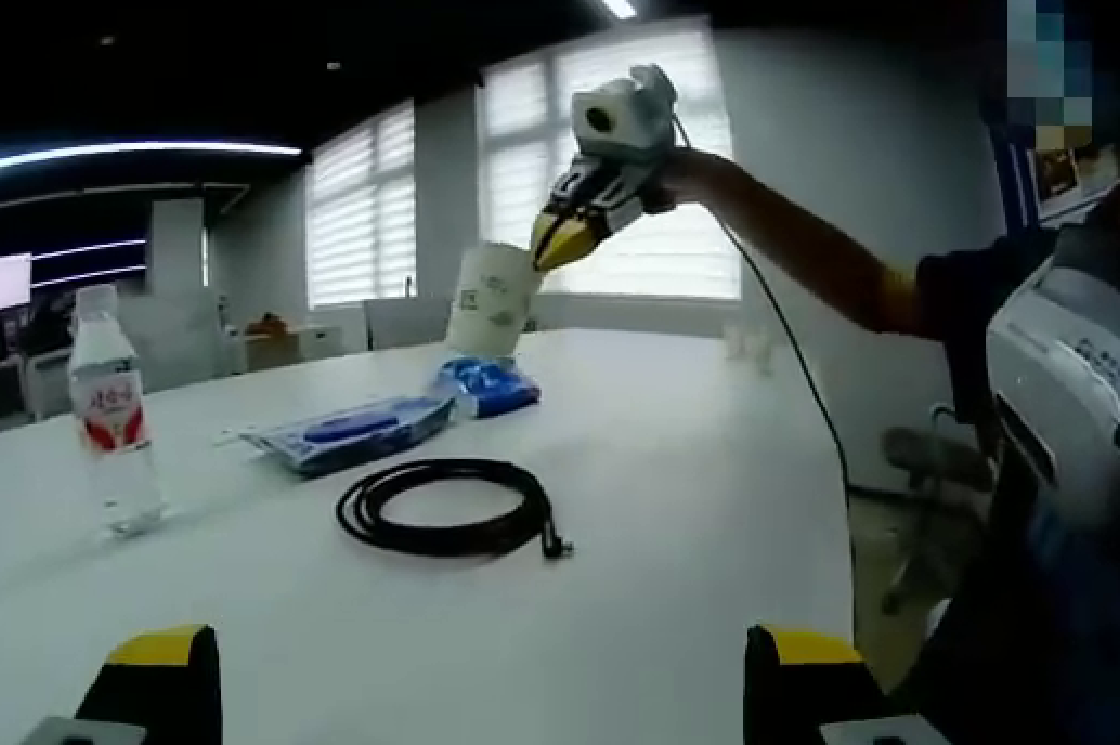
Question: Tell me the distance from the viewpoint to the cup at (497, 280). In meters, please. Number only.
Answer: 0.32

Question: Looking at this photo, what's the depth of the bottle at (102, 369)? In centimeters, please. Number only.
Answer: 22

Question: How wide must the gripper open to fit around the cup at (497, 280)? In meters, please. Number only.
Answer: 0.06

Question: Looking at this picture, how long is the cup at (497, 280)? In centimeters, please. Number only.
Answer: 9

